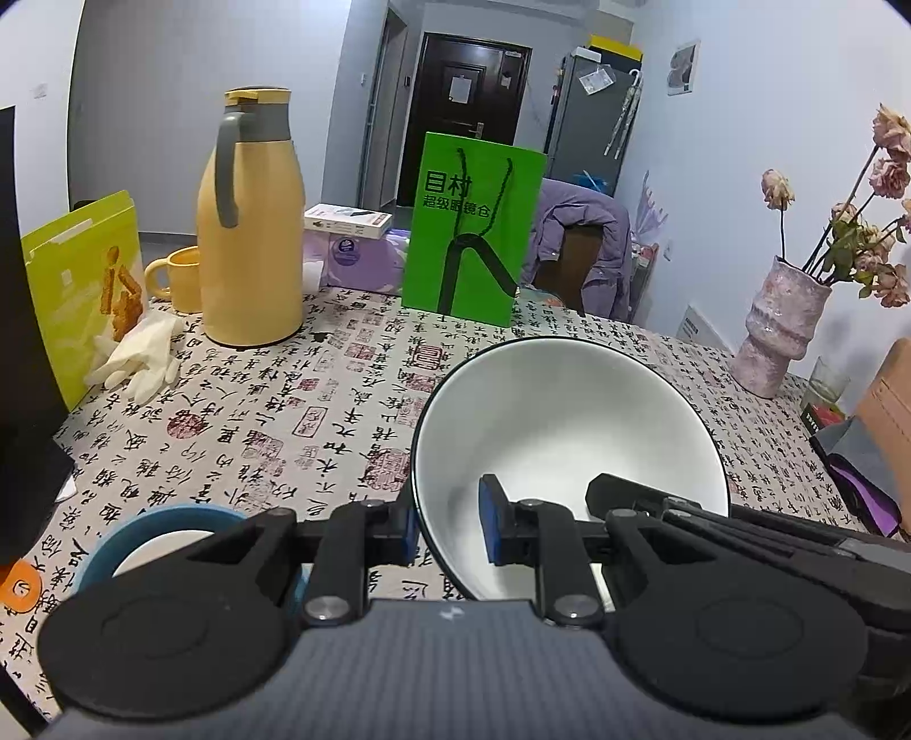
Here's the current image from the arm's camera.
(1) For my lab report, what is the width of the green paper bag at pixel x=479, y=191?
Solution: 6.8 inches.
(2) How far into the scene is the green paper bag at pixel x=479, y=191, counting from the camera?
Solution: 22.4 inches.
(3) How long would a straight line from the round white ceramic bowl at pixel x=542, y=412 to the purple jacket at pixel x=564, y=204 be?
Solution: 48.2 inches.
(4) Which one is closer to the lens, the purple jacket or the round white ceramic bowl at pixel x=542, y=412, in this image?
Solution: The round white ceramic bowl.
